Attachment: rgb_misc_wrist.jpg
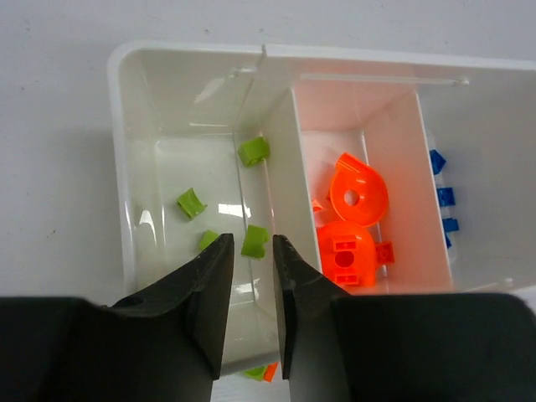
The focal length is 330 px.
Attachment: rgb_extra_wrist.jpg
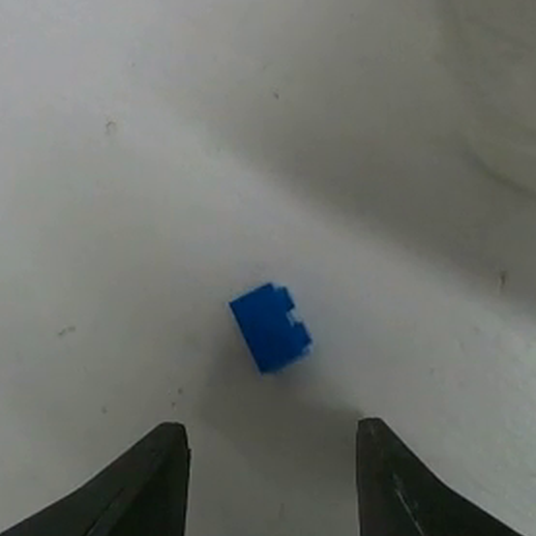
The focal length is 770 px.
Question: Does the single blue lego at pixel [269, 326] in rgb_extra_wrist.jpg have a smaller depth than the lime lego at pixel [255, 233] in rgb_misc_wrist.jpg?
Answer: Yes.

